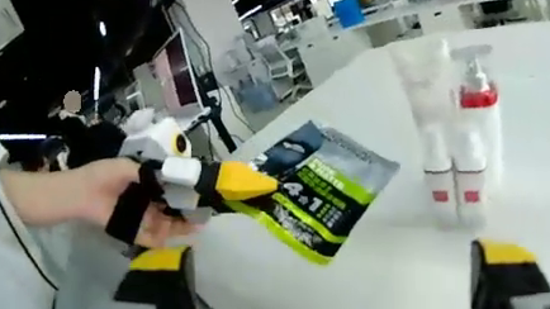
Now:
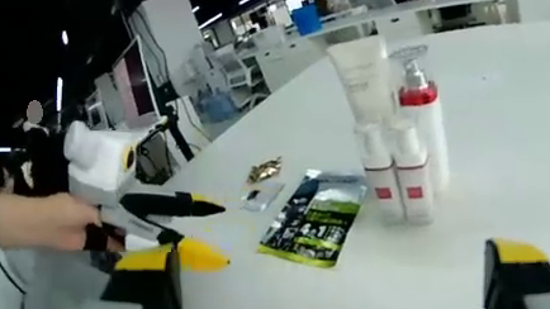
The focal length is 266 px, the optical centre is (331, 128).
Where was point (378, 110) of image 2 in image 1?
[438, 111]
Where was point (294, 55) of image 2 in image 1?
[337, 47]
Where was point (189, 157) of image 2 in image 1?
[231, 148]
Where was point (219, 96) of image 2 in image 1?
[261, 87]
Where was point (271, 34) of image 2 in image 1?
[314, 26]
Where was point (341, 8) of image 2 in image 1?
[382, 0]
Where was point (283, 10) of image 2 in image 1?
[323, 2]
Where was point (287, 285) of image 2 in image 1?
[334, 286]
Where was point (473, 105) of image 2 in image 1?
[523, 106]
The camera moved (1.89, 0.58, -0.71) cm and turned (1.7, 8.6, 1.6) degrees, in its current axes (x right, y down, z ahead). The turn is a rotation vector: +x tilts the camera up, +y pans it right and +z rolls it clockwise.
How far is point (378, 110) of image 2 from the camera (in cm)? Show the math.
Match in image 1: (438, 111)
Lens distortion: too large to triangulate
Depth ≈ 26.4 cm
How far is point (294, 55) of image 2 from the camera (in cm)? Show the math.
Match in image 1: (337, 47)
Lens distortion: small
Corrected for the turn = (337, 47) rotated by (-1.7, -8.6, -1.6) degrees = (295, 55)
Disparity in x = 295 - 294 = 1 px, too small to triangulate
Depth ≈ 286.2 cm
